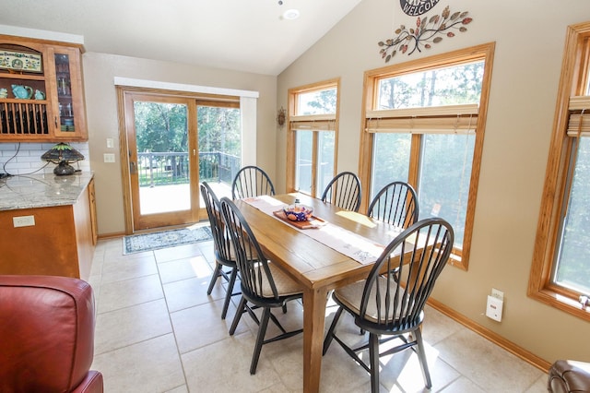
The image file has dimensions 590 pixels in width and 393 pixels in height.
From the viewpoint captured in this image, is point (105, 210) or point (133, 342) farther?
point (105, 210)

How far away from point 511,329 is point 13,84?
480 centimetres

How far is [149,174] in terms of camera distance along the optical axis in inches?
166

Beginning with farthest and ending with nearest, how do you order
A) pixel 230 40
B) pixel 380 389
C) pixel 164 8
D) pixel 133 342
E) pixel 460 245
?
pixel 230 40 → pixel 164 8 → pixel 460 245 → pixel 133 342 → pixel 380 389

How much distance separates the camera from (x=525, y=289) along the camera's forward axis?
2.01 metres

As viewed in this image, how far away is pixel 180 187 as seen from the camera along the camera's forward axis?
4.46m

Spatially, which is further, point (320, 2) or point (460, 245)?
point (320, 2)

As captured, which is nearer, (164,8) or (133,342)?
(133,342)

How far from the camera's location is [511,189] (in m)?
2.05

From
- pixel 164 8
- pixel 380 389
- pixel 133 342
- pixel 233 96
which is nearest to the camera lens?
pixel 380 389

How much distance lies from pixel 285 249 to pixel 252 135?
3173mm

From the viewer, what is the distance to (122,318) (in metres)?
2.34

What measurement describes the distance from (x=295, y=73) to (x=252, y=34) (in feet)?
2.90

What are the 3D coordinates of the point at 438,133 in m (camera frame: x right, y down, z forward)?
(1.14, -0.50, 2.46)

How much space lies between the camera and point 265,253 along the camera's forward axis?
1.80 m

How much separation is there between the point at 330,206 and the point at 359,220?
0.51m

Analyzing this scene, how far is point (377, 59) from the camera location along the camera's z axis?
297cm

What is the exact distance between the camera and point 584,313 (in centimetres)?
175

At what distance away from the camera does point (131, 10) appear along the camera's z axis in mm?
2975

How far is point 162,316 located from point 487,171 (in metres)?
2.63

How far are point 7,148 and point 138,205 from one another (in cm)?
143

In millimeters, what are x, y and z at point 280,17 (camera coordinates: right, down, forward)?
(-152, -1913, 3295)

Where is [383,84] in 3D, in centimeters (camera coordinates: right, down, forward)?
(88, -111, 306)
